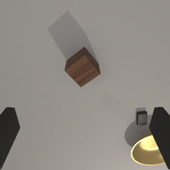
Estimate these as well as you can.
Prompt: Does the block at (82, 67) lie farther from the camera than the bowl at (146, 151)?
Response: No.

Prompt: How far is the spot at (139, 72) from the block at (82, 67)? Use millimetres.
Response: About 100 millimetres.

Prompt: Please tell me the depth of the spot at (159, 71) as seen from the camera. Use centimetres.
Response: About 24.8 centimetres.

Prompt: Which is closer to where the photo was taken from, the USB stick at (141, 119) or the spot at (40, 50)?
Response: The spot at (40, 50).

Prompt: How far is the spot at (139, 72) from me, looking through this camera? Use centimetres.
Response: About 24.9 centimetres.

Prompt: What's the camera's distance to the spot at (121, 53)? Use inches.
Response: About 9.1 inches.

